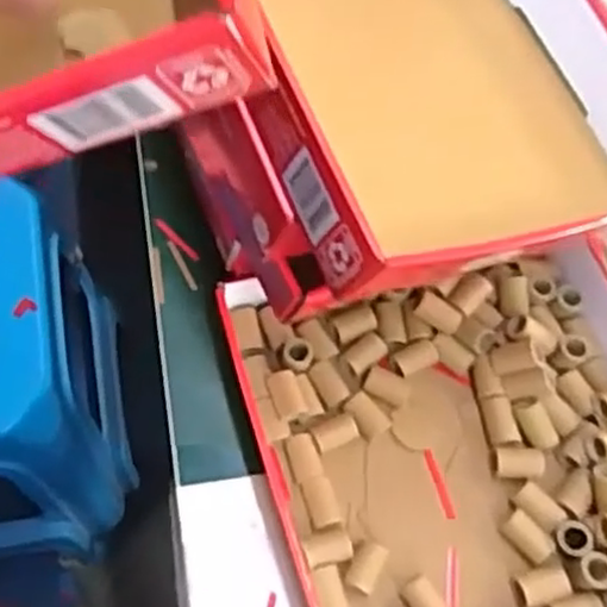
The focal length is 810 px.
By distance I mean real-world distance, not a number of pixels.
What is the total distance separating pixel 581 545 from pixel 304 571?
0.483ft

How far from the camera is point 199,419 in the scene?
19.58 inches

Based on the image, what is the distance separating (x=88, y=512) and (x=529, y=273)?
69.8 cm

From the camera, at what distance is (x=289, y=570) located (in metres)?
0.47

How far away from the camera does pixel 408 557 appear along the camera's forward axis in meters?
0.48

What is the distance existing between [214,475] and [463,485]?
143 mm

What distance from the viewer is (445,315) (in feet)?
1.66

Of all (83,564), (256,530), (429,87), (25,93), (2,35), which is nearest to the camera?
(25,93)

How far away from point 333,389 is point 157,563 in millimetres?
768

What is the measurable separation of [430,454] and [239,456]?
0.11m

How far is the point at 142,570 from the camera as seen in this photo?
1156 mm

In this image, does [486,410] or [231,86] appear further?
[486,410]

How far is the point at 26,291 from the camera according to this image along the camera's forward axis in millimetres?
779

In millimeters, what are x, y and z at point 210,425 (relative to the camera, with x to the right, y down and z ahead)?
(-58, 72, 496)

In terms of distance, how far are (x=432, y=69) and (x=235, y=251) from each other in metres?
0.20

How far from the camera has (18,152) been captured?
22.3 centimetres

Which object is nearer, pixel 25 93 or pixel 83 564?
pixel 25 93

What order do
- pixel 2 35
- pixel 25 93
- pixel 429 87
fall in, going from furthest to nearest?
1. pixel 429 87
2. pixel 2 35
3. pixel 25 93

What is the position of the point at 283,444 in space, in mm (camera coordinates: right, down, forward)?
(-13, 80, 482)

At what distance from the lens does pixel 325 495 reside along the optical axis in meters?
0.47

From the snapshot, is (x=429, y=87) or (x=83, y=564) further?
(x=83, y=564)

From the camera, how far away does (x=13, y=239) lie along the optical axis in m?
0.80

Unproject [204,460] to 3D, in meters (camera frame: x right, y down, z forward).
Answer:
(-0.060, 0.091, 0.488)
